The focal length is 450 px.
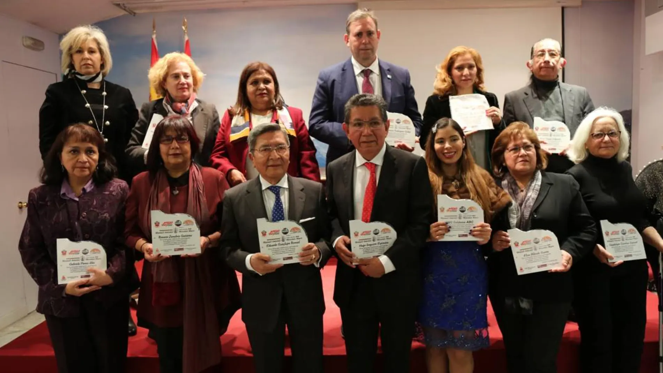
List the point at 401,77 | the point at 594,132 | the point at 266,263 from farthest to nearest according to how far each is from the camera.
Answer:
the point at 401,77 → the point at 594,132 → the point at 266,263

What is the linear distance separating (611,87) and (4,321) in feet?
24.1

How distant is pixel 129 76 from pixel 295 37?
7.67ft

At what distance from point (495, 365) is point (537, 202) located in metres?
1.15

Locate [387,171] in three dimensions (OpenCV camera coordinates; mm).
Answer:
(281, -76, 2238)

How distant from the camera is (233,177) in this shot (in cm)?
269

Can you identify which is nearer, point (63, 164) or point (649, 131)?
point (63, 164)

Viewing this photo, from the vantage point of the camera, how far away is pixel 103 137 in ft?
8.60

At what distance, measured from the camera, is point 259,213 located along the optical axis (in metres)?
2.24

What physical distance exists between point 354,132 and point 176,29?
472 centimetres

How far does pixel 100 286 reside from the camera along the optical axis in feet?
7.74

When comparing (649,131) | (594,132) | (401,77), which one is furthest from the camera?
(649,131)

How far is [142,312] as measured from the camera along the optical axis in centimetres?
245

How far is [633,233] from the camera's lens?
2523mm

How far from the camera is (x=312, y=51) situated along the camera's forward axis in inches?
235

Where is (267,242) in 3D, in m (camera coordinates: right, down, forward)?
(-0.30, 0.26, 2.11)

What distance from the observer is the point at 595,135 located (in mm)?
2576

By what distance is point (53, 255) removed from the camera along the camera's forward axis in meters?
2.39

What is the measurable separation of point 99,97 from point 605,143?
3.19 metres

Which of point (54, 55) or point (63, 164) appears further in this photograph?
point (54, 55)

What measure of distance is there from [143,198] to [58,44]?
386 centimetres

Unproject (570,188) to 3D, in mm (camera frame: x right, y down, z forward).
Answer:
(1303, 10, 2449)

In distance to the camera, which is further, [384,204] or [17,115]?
[17,115]
